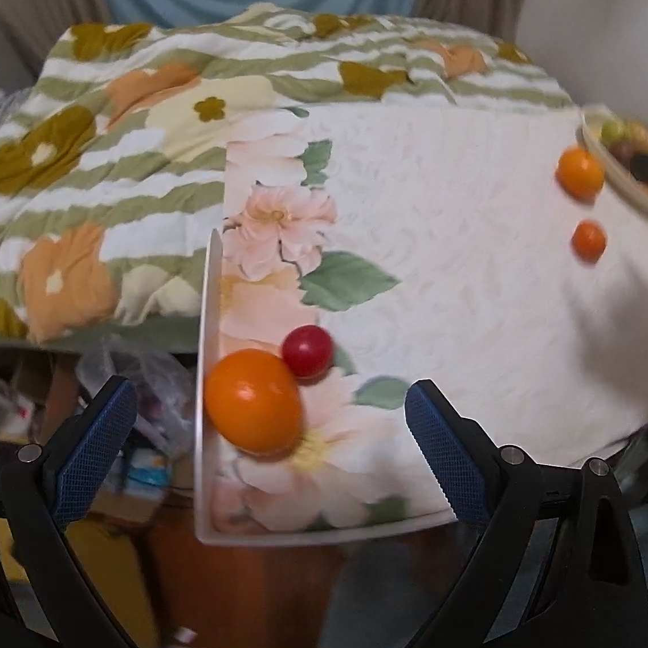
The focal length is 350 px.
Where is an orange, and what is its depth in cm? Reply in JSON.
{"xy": [251, 394], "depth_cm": 16.2}
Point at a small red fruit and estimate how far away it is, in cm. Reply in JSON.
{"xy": [308, 350], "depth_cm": 19.9}
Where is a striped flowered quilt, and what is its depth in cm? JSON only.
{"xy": [83, 214], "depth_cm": 59.7}
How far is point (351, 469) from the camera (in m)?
0.18
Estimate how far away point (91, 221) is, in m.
0.58
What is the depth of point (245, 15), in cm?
98.2
